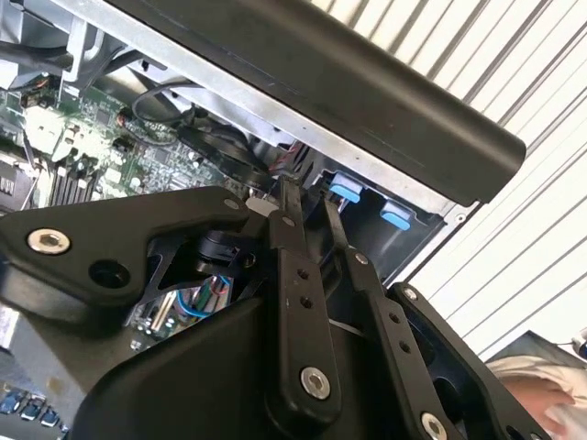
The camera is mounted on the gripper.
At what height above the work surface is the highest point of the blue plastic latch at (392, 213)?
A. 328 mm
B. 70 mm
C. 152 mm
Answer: C
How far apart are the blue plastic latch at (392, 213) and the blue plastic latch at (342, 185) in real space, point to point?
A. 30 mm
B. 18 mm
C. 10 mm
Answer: A
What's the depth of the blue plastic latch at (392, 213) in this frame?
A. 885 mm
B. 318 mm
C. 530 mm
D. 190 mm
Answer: D
